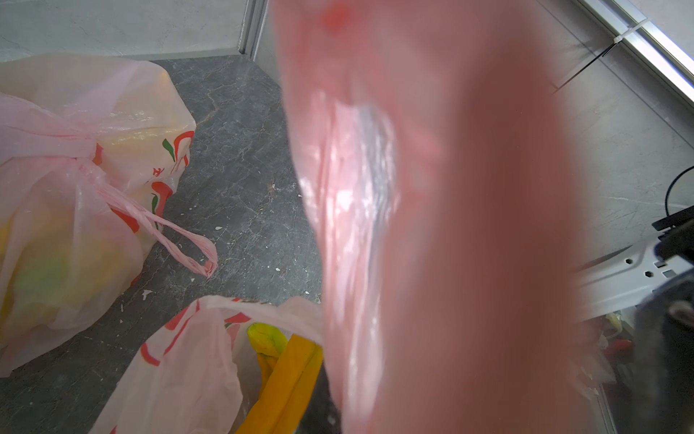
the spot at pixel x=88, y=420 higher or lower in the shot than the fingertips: lower
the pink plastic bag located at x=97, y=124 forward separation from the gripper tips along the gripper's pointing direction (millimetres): 157
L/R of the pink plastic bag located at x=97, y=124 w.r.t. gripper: left
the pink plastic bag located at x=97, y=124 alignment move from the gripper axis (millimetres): left: 218, up: 53
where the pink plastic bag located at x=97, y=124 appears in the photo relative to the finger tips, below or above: above
